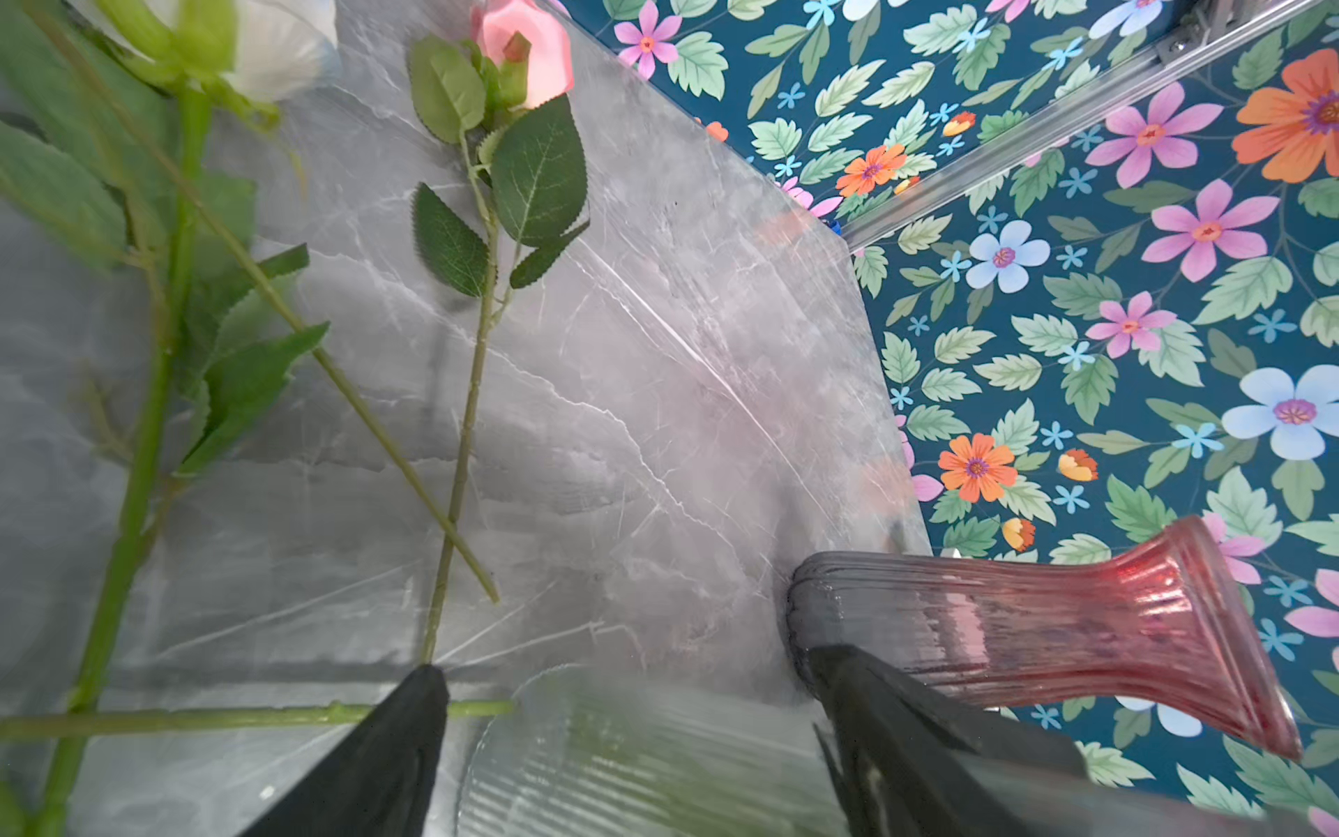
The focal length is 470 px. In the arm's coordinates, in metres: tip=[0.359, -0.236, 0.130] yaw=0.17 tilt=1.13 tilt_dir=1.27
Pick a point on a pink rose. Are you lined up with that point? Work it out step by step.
Pink rose: at (532, 27)
Going straight down, the gripper lands at: (426, 681)
Error right in the image ≈ -0.028 m (measured in the arm's xy plane; from this camera angle, the point appears right of the landing spot)
Error up in the image ≈ 0.276 m
Image right, in the arm's axes = (cos(yaw), sin(yaw)) = (cos(0.17), sin(0.17)) = (0.986, 0.169)
Image up, in the arm's axes = (-sin(yaw), cos(yaw)) = (-0.169, 0.986)
Move = error right × image right + error up × image up = -0.028 × (0.986, 0.169) + 0.276 × (-0.169, 0.986) = (-0.074, 0.267) m
Goal = tip + move = (0.359, -0.236) + (-0.074, 0.267) = (0.285, 0.031) m
Length of the move = √((-0.074)² + 0.267²) = 0.277 m
Lined up (within 0.02 m)? 0.277 ≥ 0.02, so no
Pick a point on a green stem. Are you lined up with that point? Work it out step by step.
Green stem: at (95, 725)
Going straight down, the gripper lands at: (426, 681)
Error right in the image ≈ -0.081 m
Error up in the image ≈ -0.008 m
Image right, in the arm's axes = (cos(yaw), sin(yaw)) = (cos(0.17), sin(0.17)) = (0.986, 0.169)
Image up, in the arm's axes = (-sin(yaw), cos(yaw)) = (-0.169, 0.986)
Move = error right × image right + error up × image up = -0.081 × (0.986, 0.169) + (-0.008) × (-0.169, 0.986) = (-0.079, -0.022) m
Goal = tip + move = (0.359, -0.236) + (-0.079, -0.022) = (0.280, -0.258) m
Length of the move = √((-0.079)² + (-0.022)²) = 0.082 m
Lined up (within 0.02 m)? 0.082 ≥ 0.02, so no
